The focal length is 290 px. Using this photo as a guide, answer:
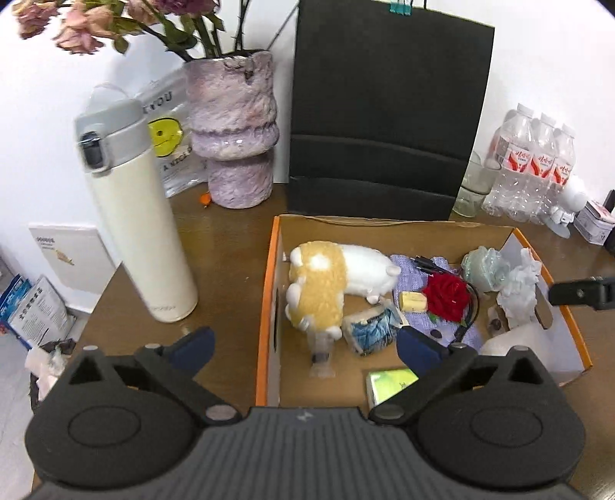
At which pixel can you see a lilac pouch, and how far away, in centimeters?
[413, 269], 33.8 centimeters

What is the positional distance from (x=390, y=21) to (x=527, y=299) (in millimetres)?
367

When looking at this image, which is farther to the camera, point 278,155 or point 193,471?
point 278,155

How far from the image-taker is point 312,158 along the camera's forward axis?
376mm

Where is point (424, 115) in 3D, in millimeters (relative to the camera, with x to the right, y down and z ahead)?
(150, -182, 315)

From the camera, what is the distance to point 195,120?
0.338 metres

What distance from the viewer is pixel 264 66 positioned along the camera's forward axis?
311mm

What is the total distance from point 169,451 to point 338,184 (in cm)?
39.0

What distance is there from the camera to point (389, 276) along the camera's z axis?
0.297 m

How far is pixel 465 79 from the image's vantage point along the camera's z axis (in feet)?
0.874

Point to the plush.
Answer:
(334, 281)

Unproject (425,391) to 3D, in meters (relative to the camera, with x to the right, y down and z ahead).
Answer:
(0.031, 0.035, 0.065)

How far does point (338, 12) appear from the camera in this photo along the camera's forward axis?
0.807ft

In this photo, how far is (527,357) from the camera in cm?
7.3

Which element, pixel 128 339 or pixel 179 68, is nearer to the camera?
pixel 128 339

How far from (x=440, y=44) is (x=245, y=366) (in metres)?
0.425

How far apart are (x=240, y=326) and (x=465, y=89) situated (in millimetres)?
391

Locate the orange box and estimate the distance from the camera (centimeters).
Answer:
[267, 308], 22.3 centimeters

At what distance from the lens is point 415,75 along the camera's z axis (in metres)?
0.284

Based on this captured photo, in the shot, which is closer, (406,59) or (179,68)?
(406,59)

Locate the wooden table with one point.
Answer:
(231, 277)
